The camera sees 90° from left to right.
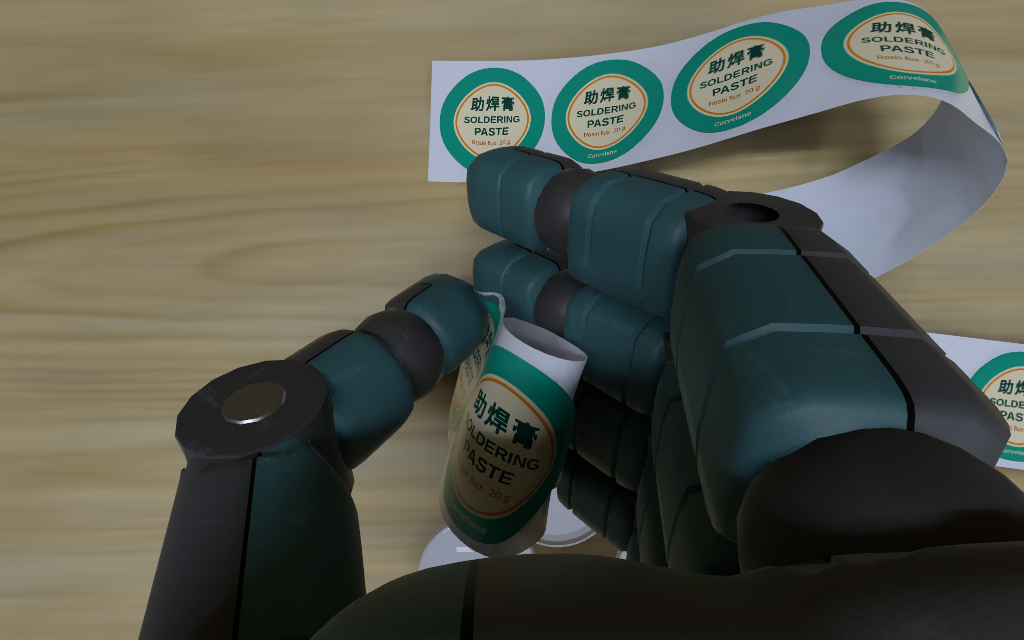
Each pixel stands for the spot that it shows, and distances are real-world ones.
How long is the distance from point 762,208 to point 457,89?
169mm

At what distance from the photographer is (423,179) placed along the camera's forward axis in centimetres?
23.6

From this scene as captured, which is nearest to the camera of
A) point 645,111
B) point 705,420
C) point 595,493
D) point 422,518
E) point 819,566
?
point 819,566

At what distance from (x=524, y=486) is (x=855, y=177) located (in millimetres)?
204

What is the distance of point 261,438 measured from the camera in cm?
10.4

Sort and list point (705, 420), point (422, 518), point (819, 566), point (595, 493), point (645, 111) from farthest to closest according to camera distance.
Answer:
1. point (422, 518)
2. point (645, 111)
3. point (595, 493)
4. point (705, 420)
5. point (819, 566)

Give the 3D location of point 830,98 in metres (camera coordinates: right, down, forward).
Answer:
(0.102, -0.071, 0.164)

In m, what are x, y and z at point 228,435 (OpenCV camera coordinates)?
(-0.058, 0.024, 0.105)

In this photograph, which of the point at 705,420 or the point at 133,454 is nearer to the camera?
the point at 705,420

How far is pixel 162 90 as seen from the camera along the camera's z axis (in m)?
0.237

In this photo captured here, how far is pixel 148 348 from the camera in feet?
0.771

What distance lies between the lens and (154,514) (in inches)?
9.19

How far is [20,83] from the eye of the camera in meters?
0.238

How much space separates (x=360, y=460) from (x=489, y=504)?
0.035 m

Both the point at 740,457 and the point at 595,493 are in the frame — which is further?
the point at 595,493

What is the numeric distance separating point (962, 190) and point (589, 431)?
0.534 ft

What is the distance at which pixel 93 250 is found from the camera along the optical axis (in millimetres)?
236

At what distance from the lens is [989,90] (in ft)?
0.770

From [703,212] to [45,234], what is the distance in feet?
0.945

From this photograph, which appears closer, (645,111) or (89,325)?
(645,111)

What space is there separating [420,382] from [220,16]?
8.46 inches

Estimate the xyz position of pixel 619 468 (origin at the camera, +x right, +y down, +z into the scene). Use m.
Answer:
(0.029, 0.040, 0.138)

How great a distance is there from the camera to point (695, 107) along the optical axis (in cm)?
19.6
